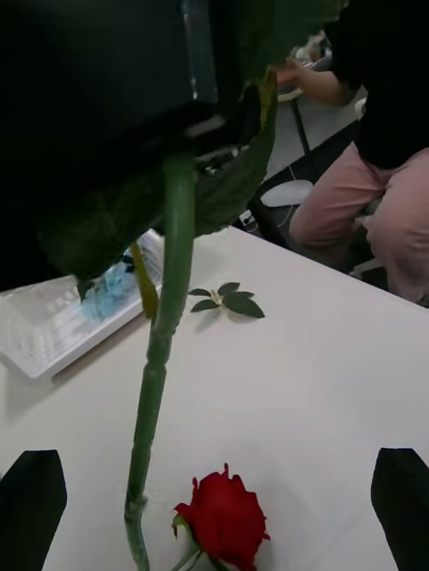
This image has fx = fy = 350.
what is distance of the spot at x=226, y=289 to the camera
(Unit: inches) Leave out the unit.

25.9

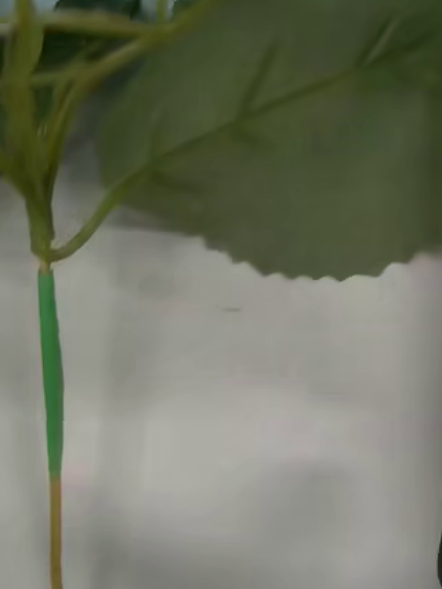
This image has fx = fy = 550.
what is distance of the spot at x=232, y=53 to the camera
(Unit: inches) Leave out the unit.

4.5

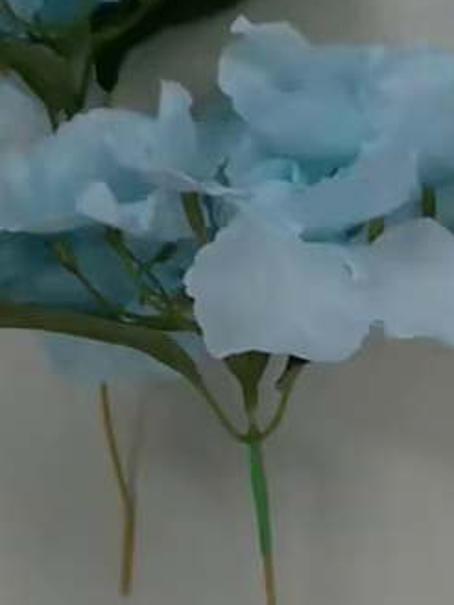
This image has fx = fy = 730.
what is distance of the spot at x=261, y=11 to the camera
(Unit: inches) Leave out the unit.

9.8

